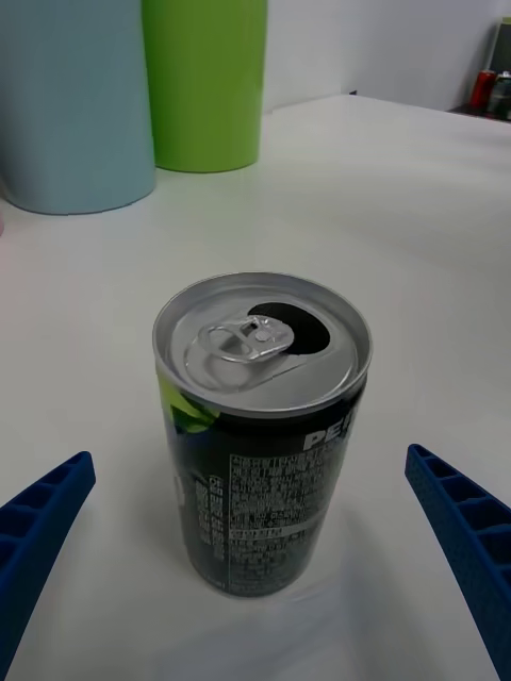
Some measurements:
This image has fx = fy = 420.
Prompt: How long would a straight line from the can at (262,436) to the point at (305,645) be? In inches, please.
Response: 3.7

Prompt: Estimate how far the point at (396,509) lies from the point at (164,584) in the physical scene. In inches, please.
Response: 3.8

Prompt: Can you tell how far the can at (262,436) is from the camera? In inches, please.
Response: 3.5

Prompt: Distance of the point at (309,645) from the lens? In inches, please.
Response: 5.4

Prompt: Give me the range from the camera to the point at (396,509). In inches, please.
Response: 6.9

